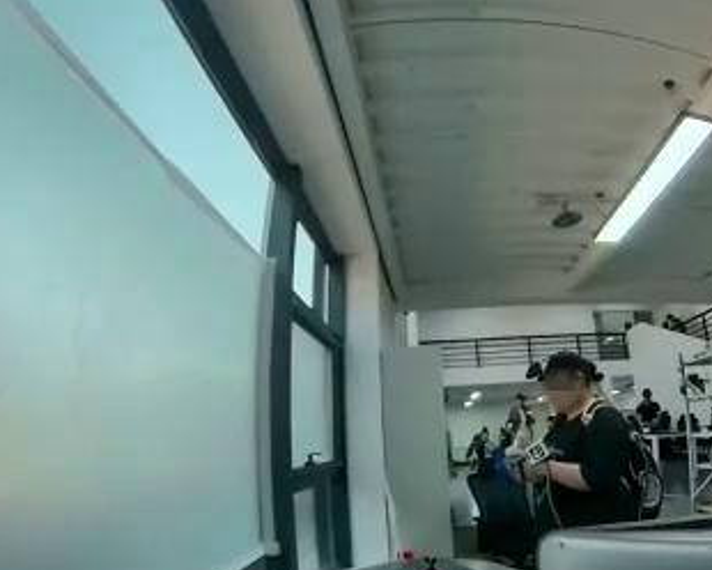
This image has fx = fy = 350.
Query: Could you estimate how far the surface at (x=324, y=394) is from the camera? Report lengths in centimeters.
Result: 208.6 cm
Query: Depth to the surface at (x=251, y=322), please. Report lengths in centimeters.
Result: 143.3 cm
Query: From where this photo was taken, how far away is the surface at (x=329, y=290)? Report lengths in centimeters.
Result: 259.7 cm
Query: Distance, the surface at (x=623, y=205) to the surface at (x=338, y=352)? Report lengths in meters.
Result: 2.042 m
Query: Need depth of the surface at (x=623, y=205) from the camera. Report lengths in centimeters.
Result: 177.9 cm
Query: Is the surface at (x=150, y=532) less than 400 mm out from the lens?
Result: No
